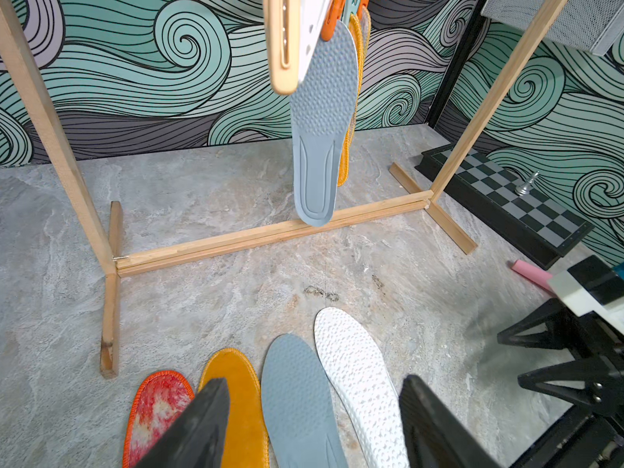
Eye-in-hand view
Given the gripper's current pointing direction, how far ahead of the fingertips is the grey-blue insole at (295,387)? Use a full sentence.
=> The fingertips would draw level with the grey-blue insole at (295,387) after a forward move of 0.147 meters.
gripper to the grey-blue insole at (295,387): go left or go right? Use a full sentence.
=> In the photo, the grey-blue insole at (295,387) is found to the left of the gripper.
